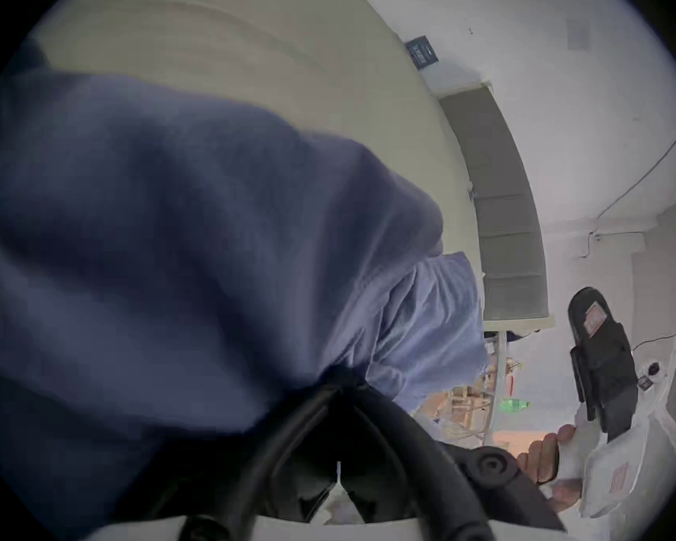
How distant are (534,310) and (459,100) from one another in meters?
1.040

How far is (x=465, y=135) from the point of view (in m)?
0.786

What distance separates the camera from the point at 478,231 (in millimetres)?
758

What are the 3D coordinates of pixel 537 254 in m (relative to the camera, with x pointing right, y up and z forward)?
(0.778, 0.071, 0.634)

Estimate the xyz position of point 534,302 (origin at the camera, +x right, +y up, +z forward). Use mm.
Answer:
(771, -119, 640)

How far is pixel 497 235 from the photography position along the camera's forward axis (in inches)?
28.29

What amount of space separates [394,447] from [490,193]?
0.978 metres

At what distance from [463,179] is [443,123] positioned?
232mm

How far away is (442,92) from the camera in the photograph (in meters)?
0.856

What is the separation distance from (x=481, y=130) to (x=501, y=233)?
1.624 ft

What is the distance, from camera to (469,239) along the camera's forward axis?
0.594 meters

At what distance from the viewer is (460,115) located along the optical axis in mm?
795

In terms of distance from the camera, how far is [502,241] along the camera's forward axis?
0.709 meters

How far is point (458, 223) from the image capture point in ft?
1.602

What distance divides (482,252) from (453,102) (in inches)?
30.76

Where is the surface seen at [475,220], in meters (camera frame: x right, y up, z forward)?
(0.530, 0.196, 0.741)

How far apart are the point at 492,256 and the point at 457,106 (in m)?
0.765

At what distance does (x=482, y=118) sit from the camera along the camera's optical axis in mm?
736
